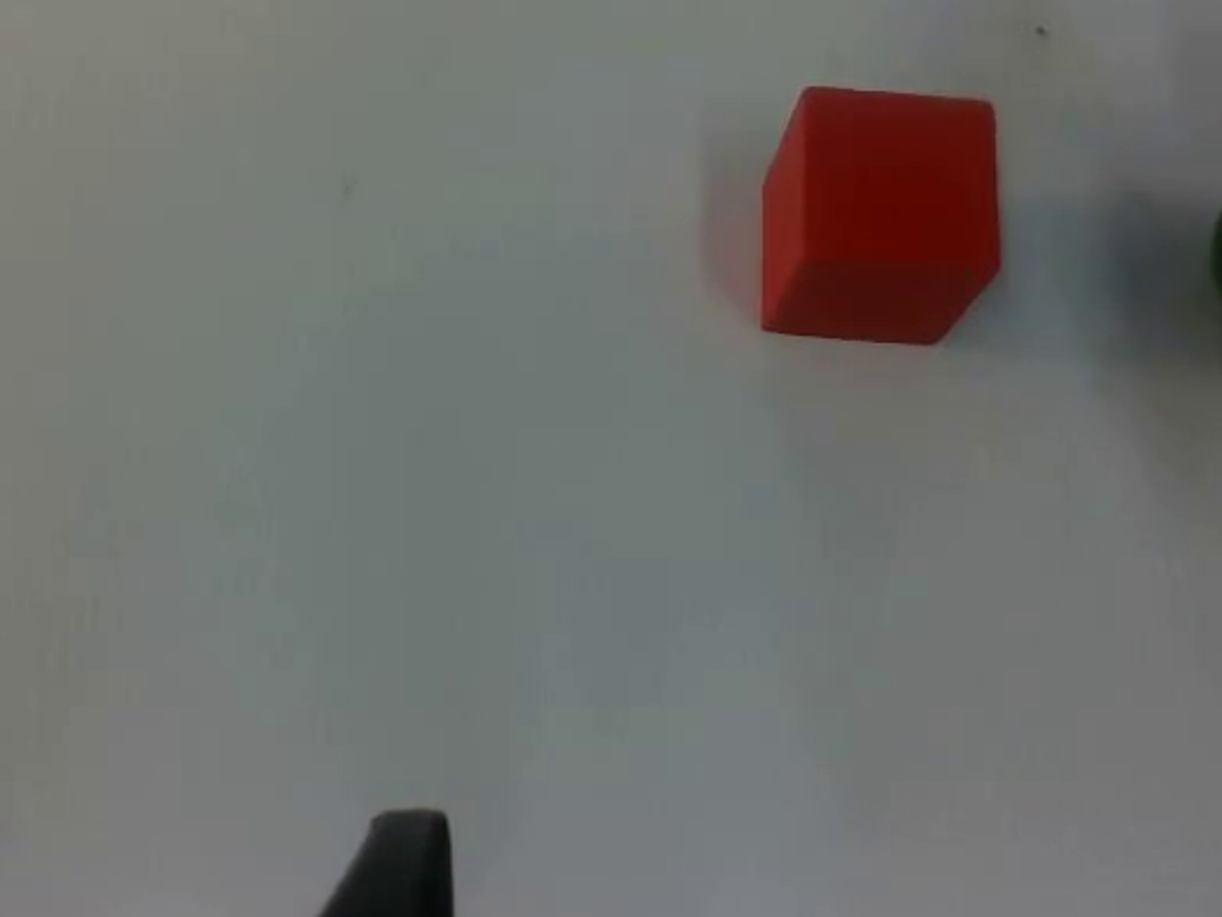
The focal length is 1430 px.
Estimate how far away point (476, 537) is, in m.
0.372
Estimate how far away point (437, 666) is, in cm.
36.1
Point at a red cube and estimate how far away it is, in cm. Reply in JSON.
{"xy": [882, 185], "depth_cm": 35.3}
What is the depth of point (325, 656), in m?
0.361
